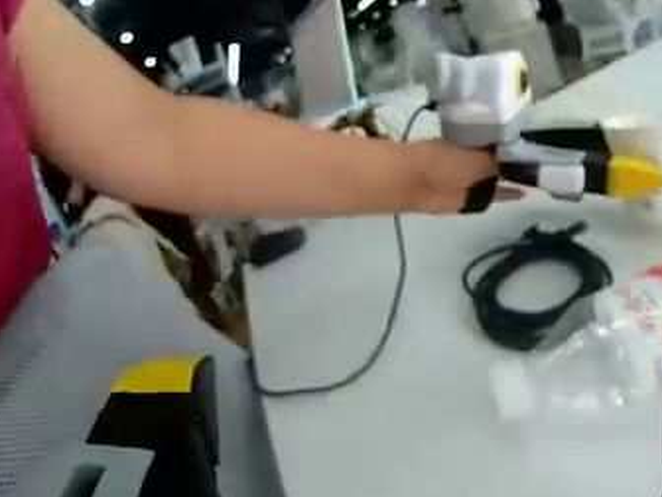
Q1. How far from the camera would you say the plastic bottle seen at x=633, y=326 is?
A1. About 145mm.

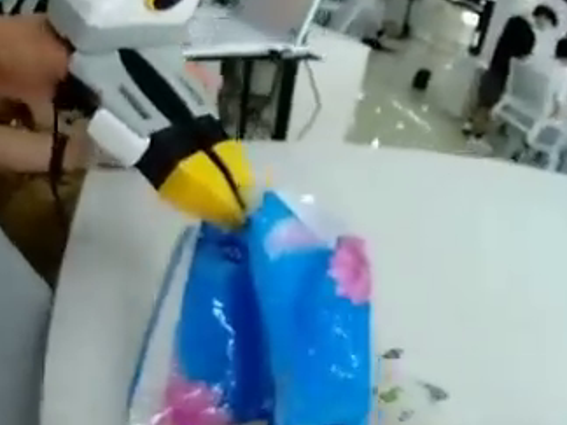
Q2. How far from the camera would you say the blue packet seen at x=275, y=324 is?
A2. About 144mm.

